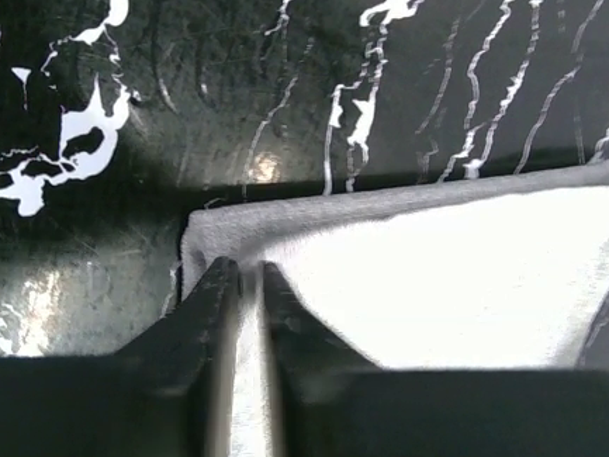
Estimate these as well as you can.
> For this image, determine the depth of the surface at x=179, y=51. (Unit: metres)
0.144 m
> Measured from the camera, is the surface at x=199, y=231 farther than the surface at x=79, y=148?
Yes
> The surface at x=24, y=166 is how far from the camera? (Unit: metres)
0.133 m
